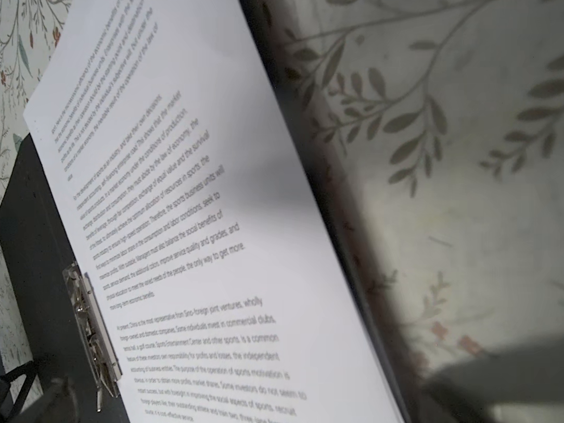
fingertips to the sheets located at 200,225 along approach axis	6.5cm
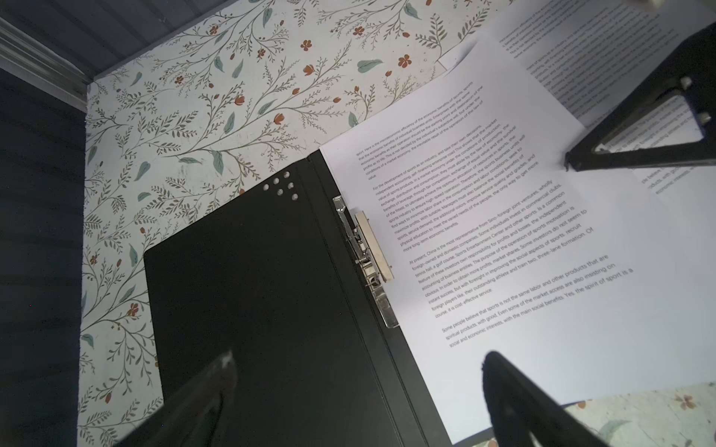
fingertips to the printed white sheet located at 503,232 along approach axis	14.5cm
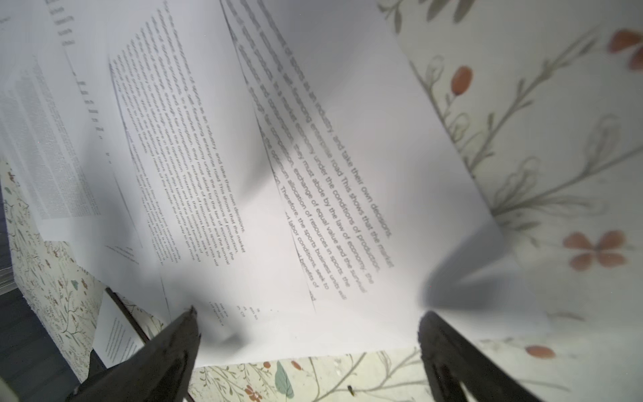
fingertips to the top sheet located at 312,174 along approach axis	3.9cm
